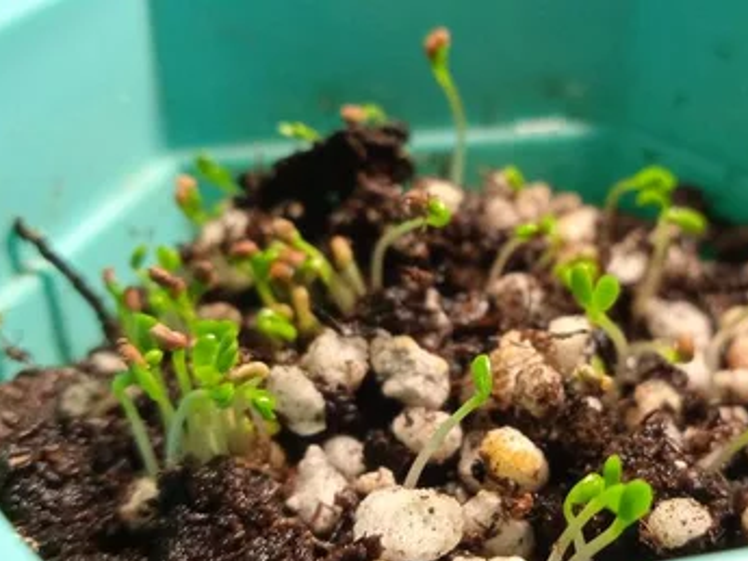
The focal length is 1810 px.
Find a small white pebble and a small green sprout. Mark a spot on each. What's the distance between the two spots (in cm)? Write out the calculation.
Small white pebble: pixel (410, 525), depth: about 15.6 cm
Small green sprout: pixel (452, 92), depth: about 19.4 cm
Offset in the image plane: about 4.2 cm
Depth offset = 19.4 - 15.6 = 3.8 cm
Distance = sqrt(offset in the image plane^2 + depth offset^2) = sqrt(4.2^2 + 3.8^2) = 5.7 cm
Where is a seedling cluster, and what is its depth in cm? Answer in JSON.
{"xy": [590, 507], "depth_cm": 14.8}
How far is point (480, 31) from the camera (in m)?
0.21
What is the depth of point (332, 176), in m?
0.19
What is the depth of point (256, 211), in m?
0.19
